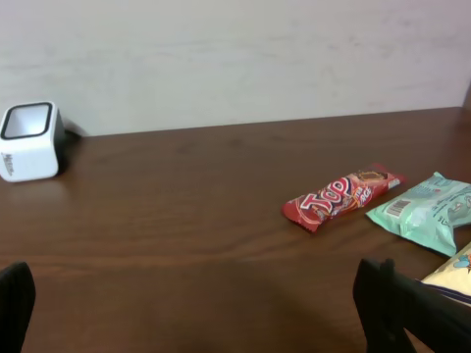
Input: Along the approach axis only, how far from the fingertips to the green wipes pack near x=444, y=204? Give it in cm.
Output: Approx. 21.4 cm
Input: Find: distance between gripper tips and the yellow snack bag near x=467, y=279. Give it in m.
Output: Approx. 0.281 m
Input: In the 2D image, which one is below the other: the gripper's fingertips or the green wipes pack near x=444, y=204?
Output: The gripper's fingertips
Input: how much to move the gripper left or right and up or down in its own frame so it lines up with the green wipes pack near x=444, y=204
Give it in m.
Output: 0.264 m right / 0.092 m down
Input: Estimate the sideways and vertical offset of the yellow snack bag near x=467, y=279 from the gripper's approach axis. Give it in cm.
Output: 22.5 cm right / 11.2 cm down
